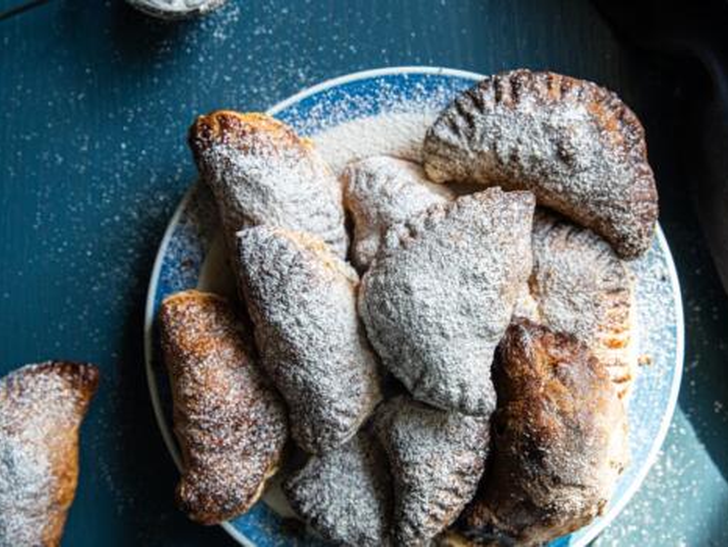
(1) What's the overall length of the half-moon pastry seen at <219, 407>? In metres, please. Roughly is fine. Return JSON.
Solution: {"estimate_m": 0.11}
(2) I'd like to know the width of the powdered sugar dusted pastry seen at <552, 152>. In metres, please. Roughly is fine. Return JSON.
Solution: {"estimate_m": 0.06}
(3) Edge to edge, how wide is the half-moon pastry seen at <219, 407>? In metres, please. Roughly is fine. Return JSON.
Solution: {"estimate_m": 0.05}
